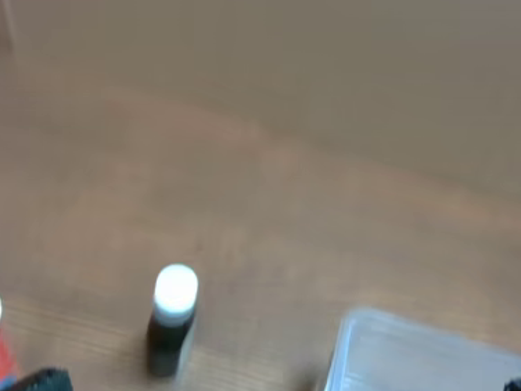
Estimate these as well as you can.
Give your best guess for how wide the dark bottle is. Measure in cm. Number only.
Answer:
3.1
The dark bottle is how far from the camera? Measure in cm. Number only.
Answer:
33.2
